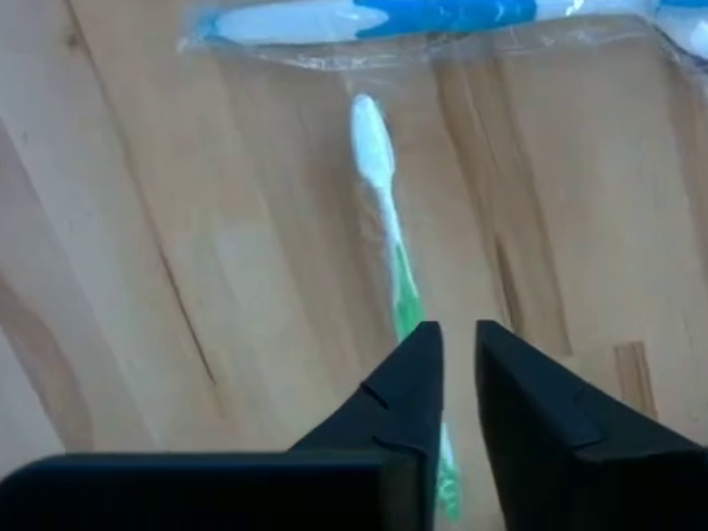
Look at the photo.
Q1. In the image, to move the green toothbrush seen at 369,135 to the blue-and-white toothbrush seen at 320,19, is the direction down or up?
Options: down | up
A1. up

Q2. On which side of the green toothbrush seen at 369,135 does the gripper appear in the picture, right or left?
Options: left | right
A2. right

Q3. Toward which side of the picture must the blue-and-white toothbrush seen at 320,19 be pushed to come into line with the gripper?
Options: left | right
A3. right

